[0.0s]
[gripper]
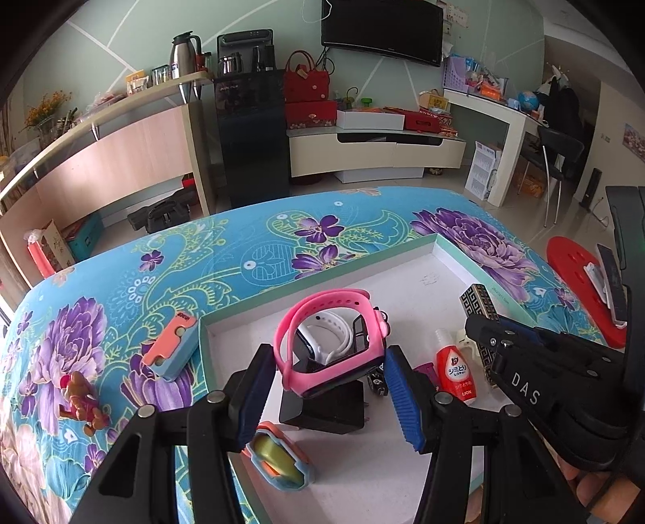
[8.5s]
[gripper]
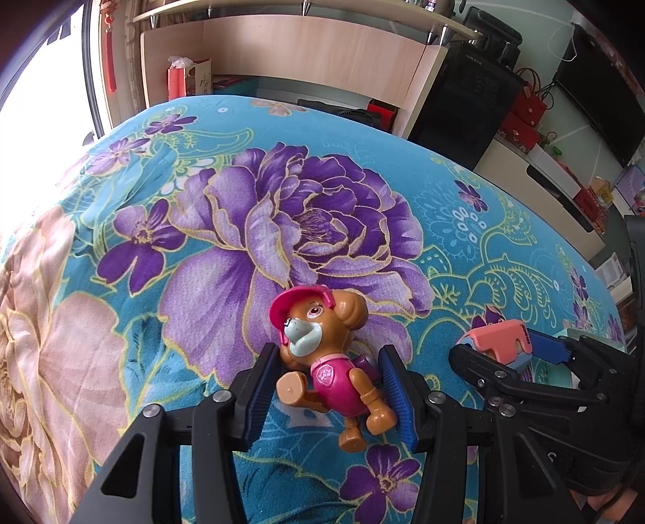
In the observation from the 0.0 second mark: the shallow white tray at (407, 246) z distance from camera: 282mm
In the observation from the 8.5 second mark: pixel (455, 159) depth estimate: 980mm
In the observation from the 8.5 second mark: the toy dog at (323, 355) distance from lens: 98mm
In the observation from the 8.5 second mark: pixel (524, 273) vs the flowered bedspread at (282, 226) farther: pixel (524, 273)
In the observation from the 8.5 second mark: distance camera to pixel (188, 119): 218mm
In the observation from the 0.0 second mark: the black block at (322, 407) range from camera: 137mm
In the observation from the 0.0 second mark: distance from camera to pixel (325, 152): 1192mm
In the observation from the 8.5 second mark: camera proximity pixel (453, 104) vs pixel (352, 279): pixel (352, 279)
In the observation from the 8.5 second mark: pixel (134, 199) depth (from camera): 143mm
